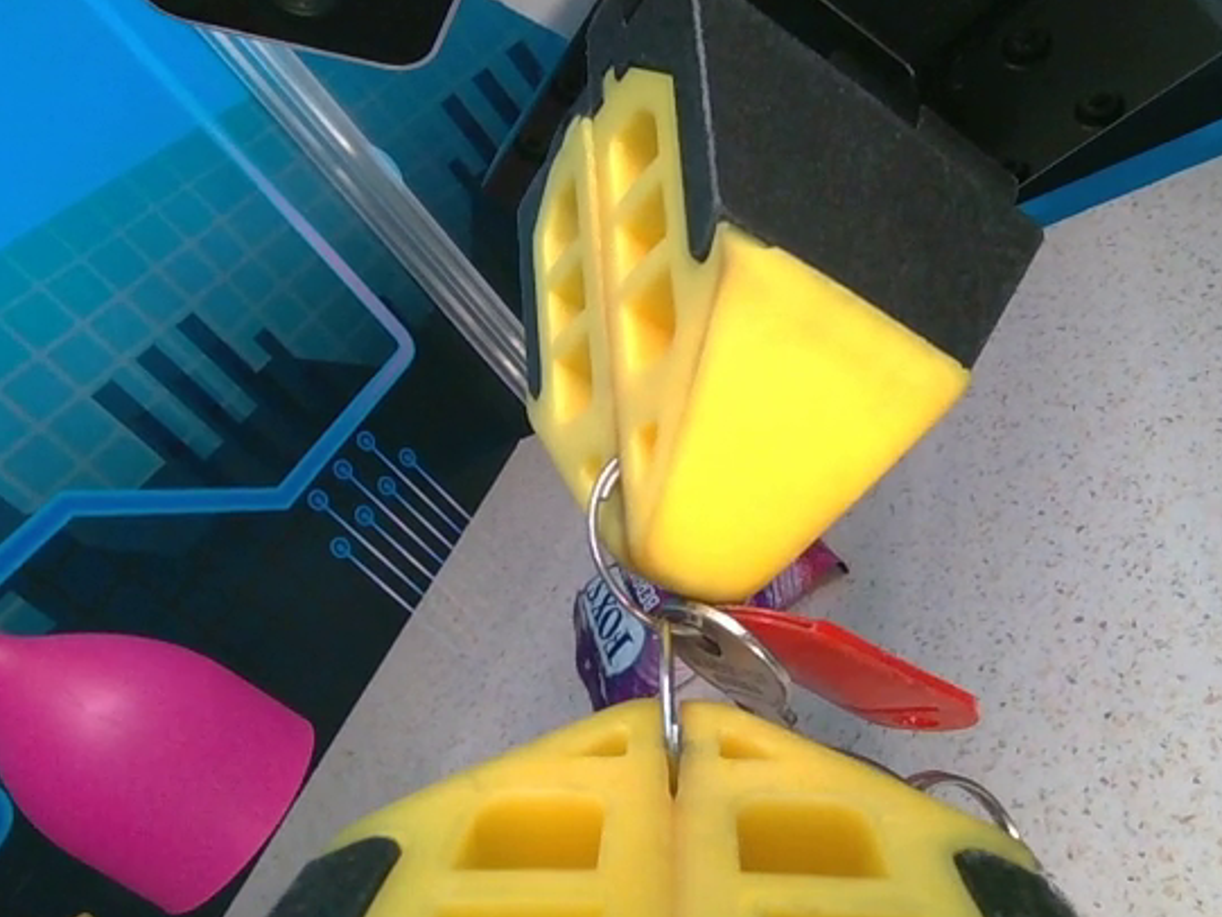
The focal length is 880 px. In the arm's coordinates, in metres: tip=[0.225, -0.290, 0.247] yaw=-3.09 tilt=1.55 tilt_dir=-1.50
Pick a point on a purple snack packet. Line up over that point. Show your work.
Purple snack packet: pixel (615, 656)
Going straight down, the gripper lands: below the image
Offset right in the image ≈ -0.181 m
Offset up in the image ≈ 0.300 m
Image right, in the arm's axes = (cos(yaw), sin(yaw)) = (cos(-3.09), sin(-3.09)) = (-0.999, -0.052)
Image up, in the arm's axes = (-sin(yaw), cos(yaw)) = (0.052, -0.999)
Move = offset right × image right + offset up × image up = -0.181 × (-0.999, -0.052) + 0.300 × (0.052, -0.999) = (0.196, -0.290) m
New position = tip + move = (0.225, -0.290) + (0.196, -0.290) = (0.421, -0.580) m
Length of the move = √(0.196² + (-0.290)²) = 0.350 m
Lined up before the move (within 0.02 m)? 0.350 ≥ 0.02, so no
